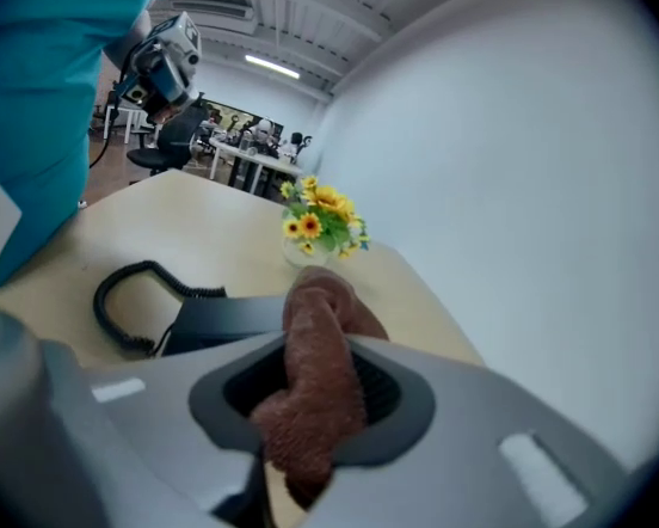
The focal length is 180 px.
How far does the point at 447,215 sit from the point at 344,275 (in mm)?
524

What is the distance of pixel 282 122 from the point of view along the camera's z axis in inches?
141.34

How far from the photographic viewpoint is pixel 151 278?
0.571ft

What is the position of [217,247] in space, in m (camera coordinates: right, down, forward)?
(-0.204, -0.027, 0.292)

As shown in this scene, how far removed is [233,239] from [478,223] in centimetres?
73.1

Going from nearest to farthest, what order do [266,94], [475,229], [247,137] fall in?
[475,229], [247,137], [266,94]

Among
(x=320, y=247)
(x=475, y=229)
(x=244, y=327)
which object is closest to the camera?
(x=244, y=327)

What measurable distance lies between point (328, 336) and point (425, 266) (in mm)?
702

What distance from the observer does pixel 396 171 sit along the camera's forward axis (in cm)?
97.2

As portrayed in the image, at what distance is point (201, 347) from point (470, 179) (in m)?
0.87

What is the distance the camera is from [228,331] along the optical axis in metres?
0.15

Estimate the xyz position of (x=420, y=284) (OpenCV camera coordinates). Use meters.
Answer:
(0.333, 0.079, 0.627)

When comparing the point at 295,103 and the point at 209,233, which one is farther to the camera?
the point at 295,103

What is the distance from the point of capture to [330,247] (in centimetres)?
31.3

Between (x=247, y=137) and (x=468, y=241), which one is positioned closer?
(x=468, y=241)

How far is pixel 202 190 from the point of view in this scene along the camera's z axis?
42.0cm

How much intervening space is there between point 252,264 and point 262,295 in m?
0.07

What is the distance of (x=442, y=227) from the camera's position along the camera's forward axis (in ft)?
2.12

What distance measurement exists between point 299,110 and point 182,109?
16.237 feet

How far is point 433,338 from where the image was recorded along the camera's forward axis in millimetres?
391

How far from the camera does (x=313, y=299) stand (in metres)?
0.11

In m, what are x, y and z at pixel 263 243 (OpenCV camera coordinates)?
(-0.145, -0.045, 0.374)

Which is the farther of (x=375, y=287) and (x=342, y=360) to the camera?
(x=375, y=287)
